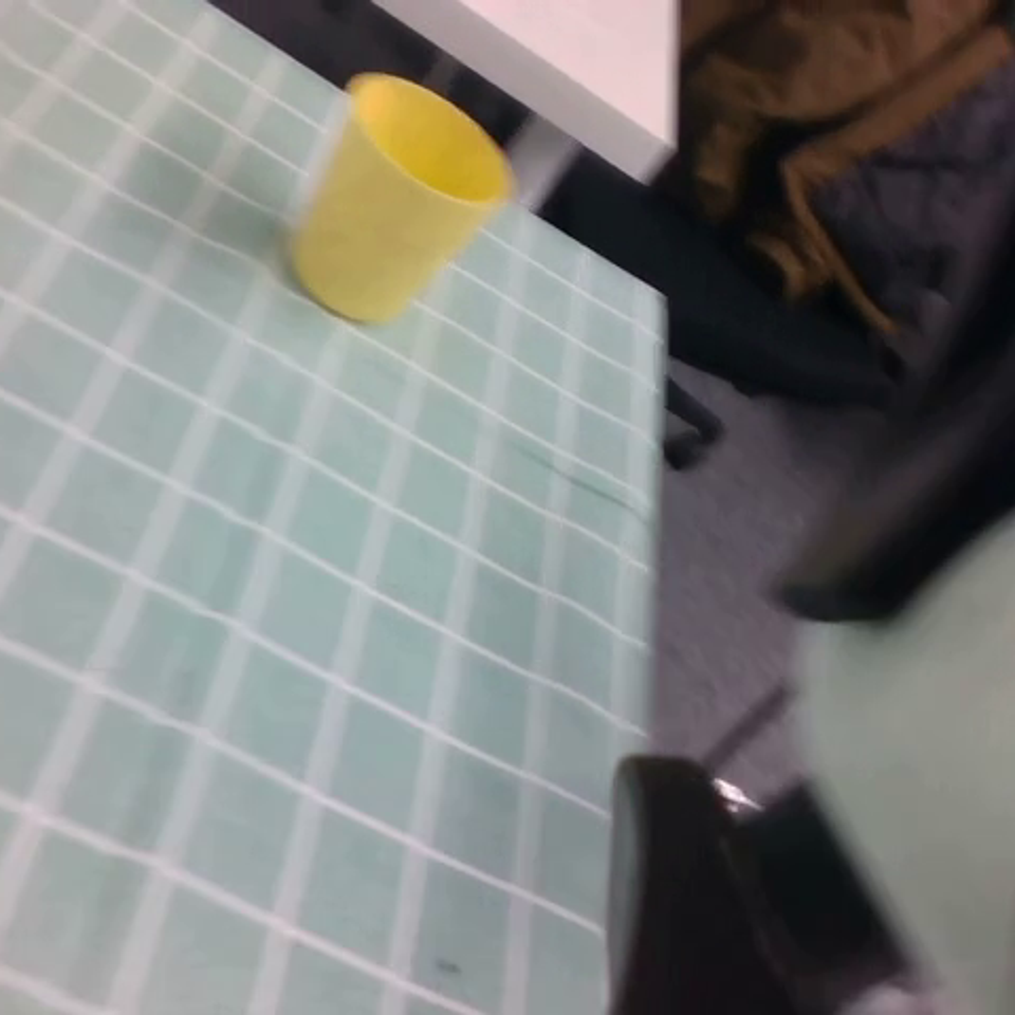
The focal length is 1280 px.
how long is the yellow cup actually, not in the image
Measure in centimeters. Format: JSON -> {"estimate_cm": 10.1}
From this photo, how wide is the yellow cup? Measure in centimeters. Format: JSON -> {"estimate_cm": 6.7}
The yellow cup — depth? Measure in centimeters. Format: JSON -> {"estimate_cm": 52.6}
